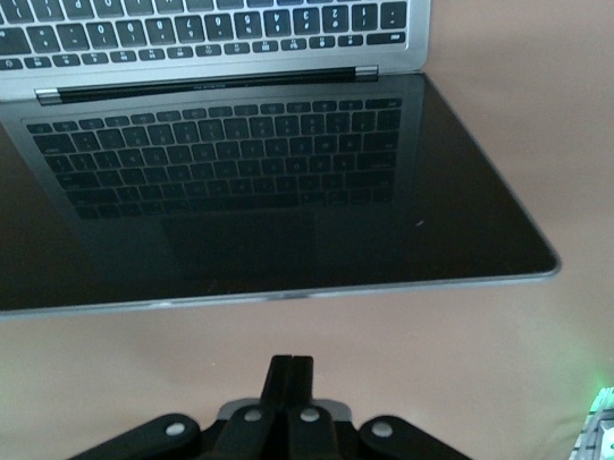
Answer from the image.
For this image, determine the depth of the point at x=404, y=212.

Close to 17 centimetres.

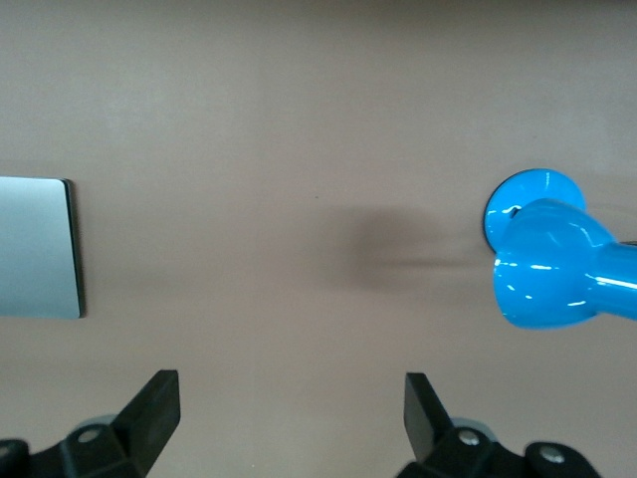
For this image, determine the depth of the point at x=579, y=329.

Close to 59 centimetres.

